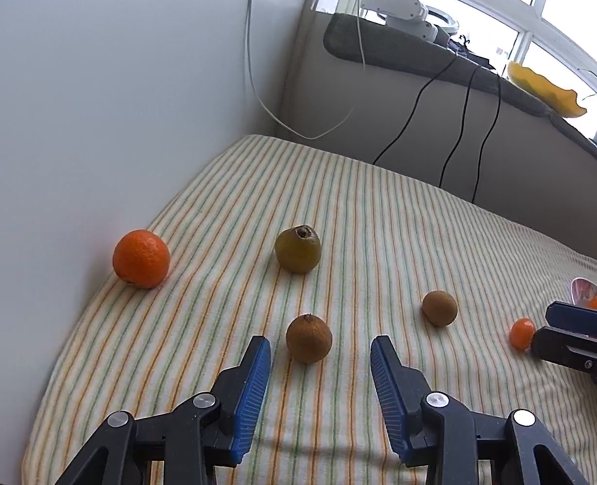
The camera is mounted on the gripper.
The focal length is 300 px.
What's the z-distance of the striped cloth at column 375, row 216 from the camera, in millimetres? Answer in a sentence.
The depth of the striped cloth at column 375, row 216 is 287 millimetres.
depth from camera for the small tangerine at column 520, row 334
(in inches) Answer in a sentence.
The estimated depth of the small tangerine at column 520, row 334 from the camera is 7.3 inches.
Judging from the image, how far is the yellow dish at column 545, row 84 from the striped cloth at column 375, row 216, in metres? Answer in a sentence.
The distance from the yellow dish at column 545, row 84 to the striped cloth at column 375, row 216 is 0.487 metres.
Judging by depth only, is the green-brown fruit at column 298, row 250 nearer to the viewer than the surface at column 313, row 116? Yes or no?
Yes.
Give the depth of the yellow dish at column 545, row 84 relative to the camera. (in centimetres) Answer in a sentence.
The estimated depth of the yellow dish at column 545, row 84 from the camera is 36.3 centimetres.
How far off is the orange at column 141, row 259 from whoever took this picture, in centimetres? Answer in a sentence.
The camera sees the orange at column 141, row 259 at a depth of 16.5 centimetres.
